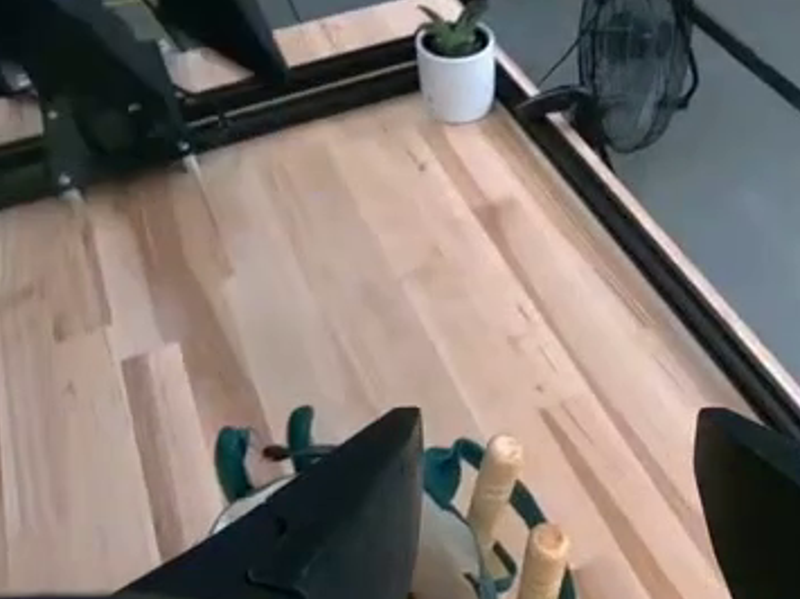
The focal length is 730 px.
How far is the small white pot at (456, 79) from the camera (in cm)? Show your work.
Actual size: about 7.3 cm
Edges: (420, 74), (494, 74)
Size in pixels = 494 - 420 = 74 px
Depth = focal length * actual size / size in pixels = 730 * 7.3 / 74 = 72.0 cm
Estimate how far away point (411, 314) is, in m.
0.588
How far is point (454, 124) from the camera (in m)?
0.740
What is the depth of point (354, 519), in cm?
7.1
